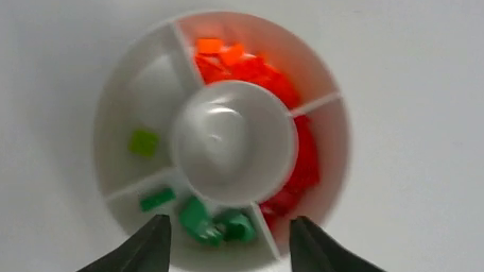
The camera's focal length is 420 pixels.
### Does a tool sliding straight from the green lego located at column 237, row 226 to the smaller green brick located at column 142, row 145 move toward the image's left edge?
yes

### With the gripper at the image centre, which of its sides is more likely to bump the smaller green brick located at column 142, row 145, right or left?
left

